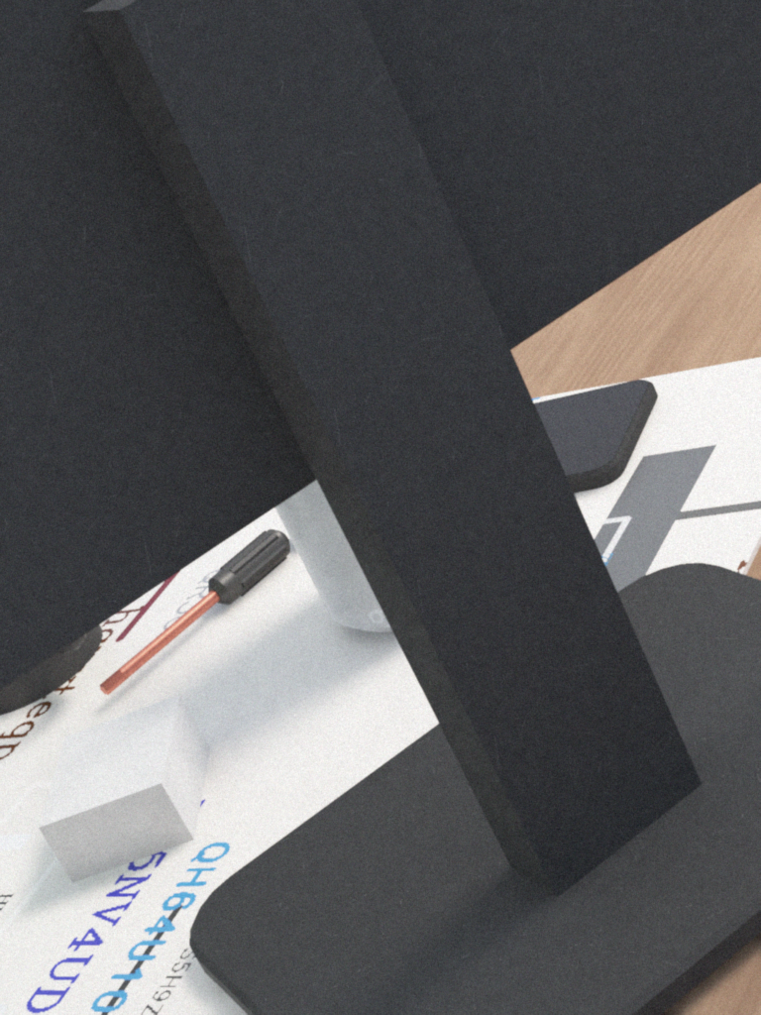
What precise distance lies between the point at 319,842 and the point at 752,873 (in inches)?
6.17

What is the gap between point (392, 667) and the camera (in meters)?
0.74

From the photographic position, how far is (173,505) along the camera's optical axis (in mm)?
516

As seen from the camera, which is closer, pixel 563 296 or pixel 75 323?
pixel 75 323

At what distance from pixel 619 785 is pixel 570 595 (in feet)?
0.20

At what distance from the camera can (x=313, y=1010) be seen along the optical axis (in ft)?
1.86

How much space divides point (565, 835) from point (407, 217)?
18.0 cm

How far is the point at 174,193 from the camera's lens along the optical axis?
497 millimetres

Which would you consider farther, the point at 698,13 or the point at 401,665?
the point at 401,665

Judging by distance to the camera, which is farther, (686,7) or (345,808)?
(345,808)

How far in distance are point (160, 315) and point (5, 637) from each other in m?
0.09

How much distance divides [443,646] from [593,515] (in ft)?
0.84

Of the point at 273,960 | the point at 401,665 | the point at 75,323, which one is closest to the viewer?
the point at 75,323

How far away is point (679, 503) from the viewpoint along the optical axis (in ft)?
2.48

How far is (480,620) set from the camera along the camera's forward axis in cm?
53.5

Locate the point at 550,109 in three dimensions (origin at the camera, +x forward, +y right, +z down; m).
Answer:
(0.546, 0.046, -0.108)

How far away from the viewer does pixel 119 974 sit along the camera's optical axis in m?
0.64

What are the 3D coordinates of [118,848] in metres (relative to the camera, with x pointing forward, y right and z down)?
(0.696, -0.091, 0.118)

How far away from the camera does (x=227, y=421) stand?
518 millimetres

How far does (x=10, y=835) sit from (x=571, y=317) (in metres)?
0.38

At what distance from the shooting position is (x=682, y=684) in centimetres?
63.1

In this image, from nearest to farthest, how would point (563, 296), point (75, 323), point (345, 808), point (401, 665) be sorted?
point (75, 323) < point (563, 296) < point (345, 808) < point (401, 665)

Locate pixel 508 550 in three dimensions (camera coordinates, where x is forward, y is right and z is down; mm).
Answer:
(535, 34, 11)
